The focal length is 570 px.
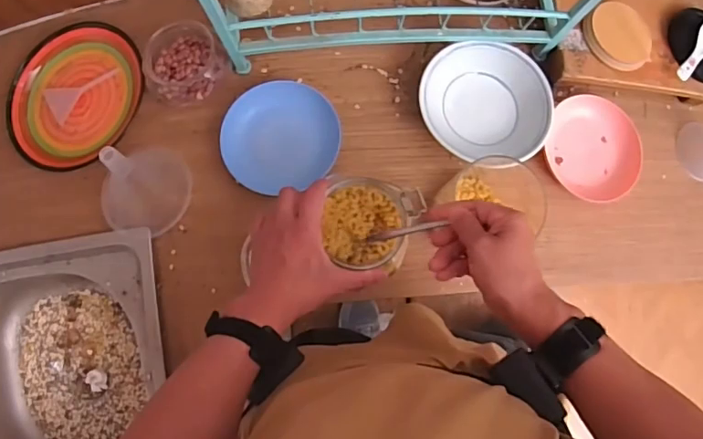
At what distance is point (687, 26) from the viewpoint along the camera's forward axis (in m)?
0.691

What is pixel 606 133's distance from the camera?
71.9cm

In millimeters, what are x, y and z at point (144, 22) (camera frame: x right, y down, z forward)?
(-286, -290, 728)

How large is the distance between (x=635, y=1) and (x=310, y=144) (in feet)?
1.693

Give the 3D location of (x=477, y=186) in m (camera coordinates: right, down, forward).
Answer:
(0.153, -0.043, 0.685)

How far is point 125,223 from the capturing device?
668 mm

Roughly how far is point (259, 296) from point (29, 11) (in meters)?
0.575

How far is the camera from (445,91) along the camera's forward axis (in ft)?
2.228

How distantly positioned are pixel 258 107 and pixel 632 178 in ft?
1.633

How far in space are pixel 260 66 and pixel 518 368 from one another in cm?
49.4

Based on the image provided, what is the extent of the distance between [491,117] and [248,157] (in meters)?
0.304

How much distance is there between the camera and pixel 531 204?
0.690 meters

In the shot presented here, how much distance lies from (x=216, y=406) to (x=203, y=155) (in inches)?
14.20

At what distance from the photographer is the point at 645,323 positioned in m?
1.589

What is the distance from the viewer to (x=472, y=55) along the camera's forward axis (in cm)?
66.8

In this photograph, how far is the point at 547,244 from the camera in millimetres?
693

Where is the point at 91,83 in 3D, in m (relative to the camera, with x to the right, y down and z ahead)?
(-0.344, -0.197, 0.691)

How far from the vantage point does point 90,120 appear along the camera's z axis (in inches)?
27.44
